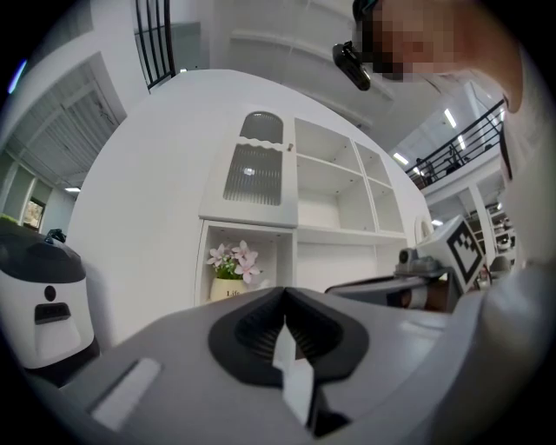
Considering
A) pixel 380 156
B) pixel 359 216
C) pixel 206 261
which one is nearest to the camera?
pixel 206 261

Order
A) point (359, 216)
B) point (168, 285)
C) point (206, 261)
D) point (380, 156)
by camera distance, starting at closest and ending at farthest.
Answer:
1. point (206, 261)
2. point (168, 285)
3. point (359, 216)
4. point (380, 156)

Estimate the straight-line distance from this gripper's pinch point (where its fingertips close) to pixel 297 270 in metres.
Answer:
0.543

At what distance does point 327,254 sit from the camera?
68.2 cm

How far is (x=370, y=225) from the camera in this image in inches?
21.57

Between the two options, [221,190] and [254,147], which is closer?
[221,190]

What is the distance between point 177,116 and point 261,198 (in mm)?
1106

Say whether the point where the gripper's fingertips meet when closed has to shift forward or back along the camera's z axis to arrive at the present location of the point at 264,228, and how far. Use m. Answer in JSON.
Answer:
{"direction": "forward", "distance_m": 0.283}

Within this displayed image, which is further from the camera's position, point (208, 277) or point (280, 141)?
point (280, 141)

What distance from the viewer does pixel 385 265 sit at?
68.7cm

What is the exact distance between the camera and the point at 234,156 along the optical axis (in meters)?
0.433

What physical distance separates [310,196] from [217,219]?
22.35 inches

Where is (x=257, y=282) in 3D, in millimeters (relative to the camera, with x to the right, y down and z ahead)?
(-98, 259, 532)

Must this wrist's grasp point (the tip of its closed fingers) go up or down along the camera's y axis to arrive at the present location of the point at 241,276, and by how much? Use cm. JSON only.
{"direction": "down", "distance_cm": 12.4}

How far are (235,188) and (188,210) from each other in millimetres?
338

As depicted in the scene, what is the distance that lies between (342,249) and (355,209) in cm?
24.2

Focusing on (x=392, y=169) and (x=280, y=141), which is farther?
(x=392, y=169)

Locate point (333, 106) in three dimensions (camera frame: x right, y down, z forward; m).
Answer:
(1.881, -4.135, 3.577)

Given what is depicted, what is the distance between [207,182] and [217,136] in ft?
1.879

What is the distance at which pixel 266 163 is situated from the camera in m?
0.454

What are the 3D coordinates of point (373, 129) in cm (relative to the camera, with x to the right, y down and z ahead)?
(365.2, -364.3, 388.0)

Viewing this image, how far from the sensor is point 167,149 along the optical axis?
0.609 m

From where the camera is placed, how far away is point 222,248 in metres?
0.383

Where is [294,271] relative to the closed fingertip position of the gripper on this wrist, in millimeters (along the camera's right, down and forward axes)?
(33, 94, 264)

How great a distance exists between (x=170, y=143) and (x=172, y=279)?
2.677 ft

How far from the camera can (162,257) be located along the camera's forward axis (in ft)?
1.520

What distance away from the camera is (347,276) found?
67.1 centimetres
